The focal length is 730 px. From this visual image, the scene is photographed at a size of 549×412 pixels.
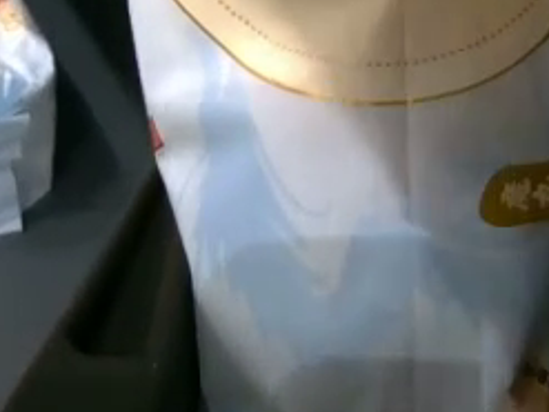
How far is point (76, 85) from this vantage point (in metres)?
0.373

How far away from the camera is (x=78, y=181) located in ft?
1.145

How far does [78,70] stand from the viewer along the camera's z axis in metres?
0.377

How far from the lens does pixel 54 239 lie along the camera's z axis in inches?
13.16
